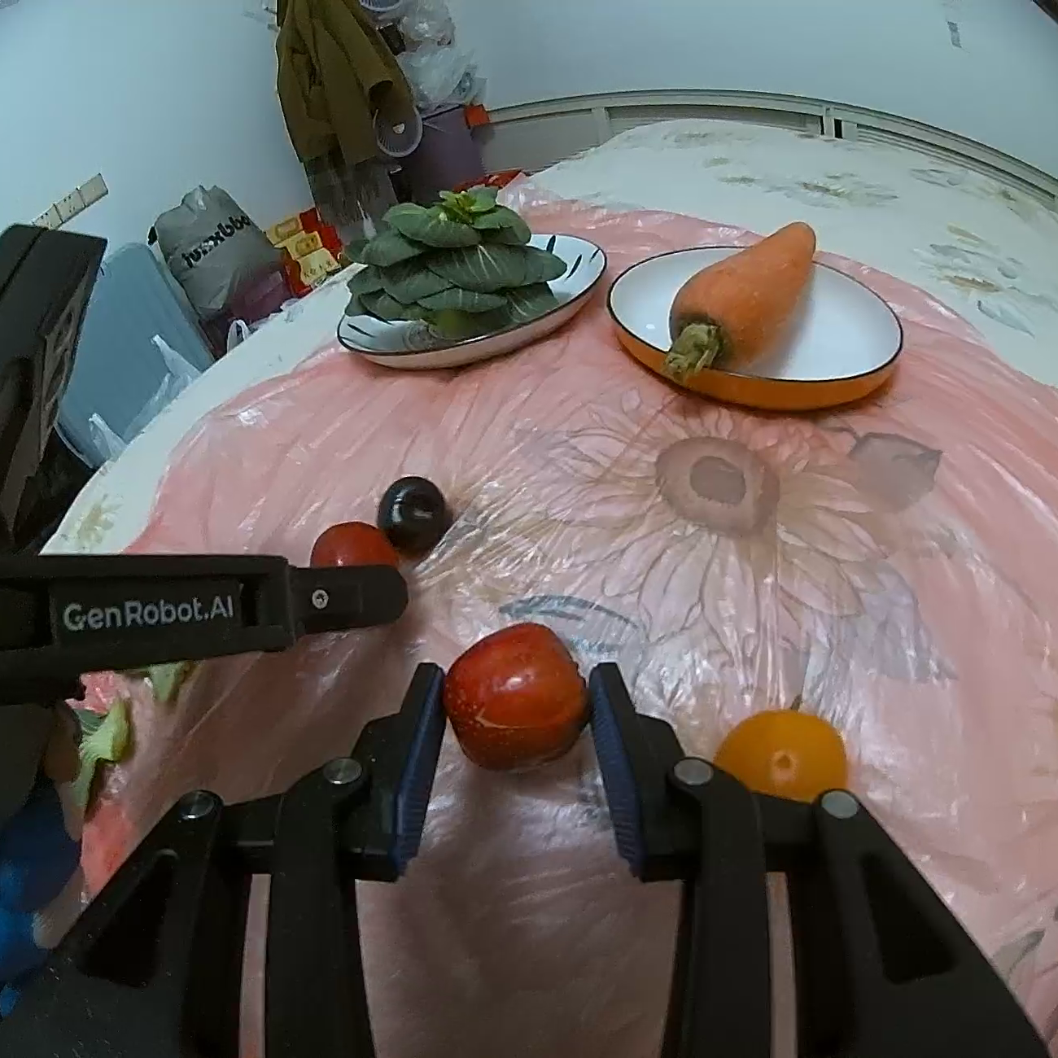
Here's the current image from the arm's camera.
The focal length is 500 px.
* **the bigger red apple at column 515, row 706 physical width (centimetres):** 3.1
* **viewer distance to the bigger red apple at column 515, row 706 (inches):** 4.0
